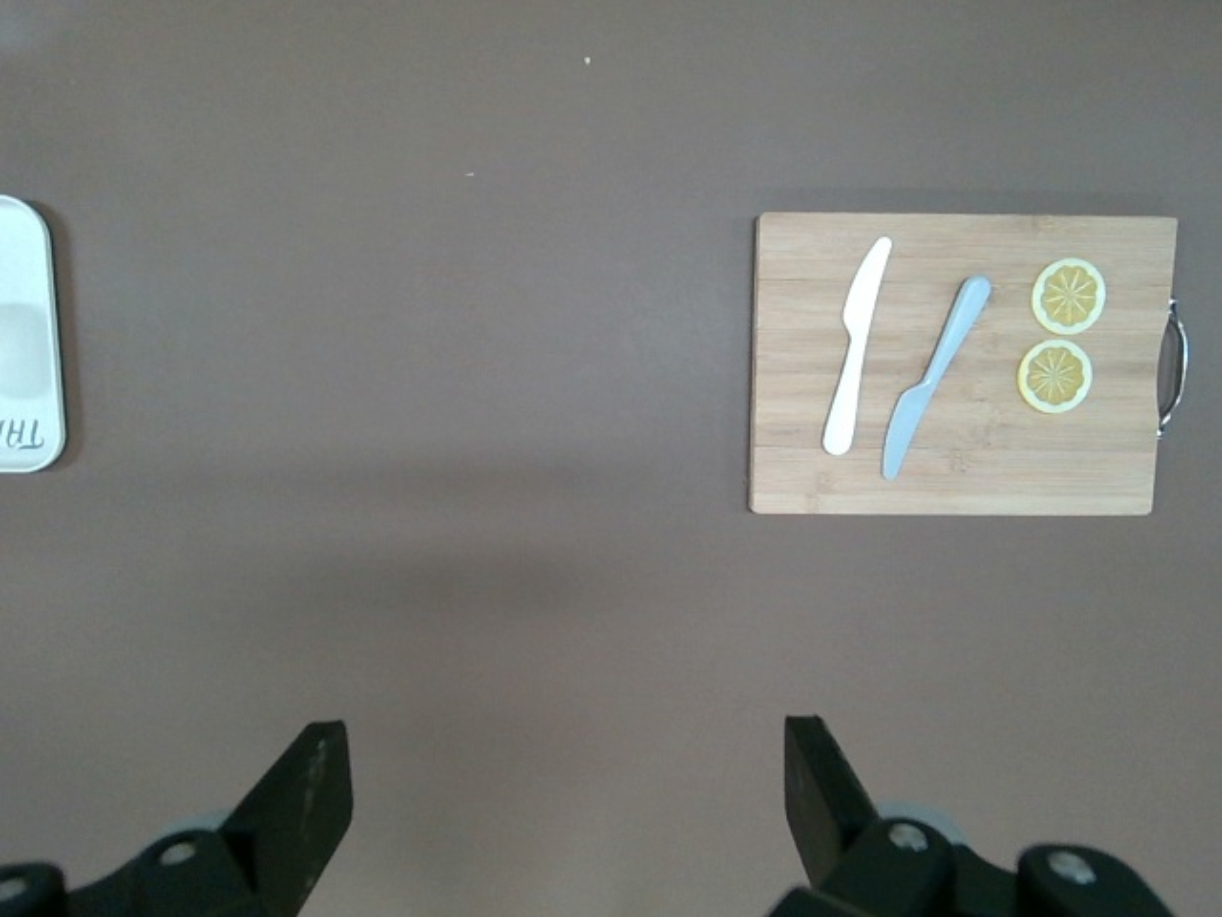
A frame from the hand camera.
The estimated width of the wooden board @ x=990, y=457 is 32.3 centimeters.
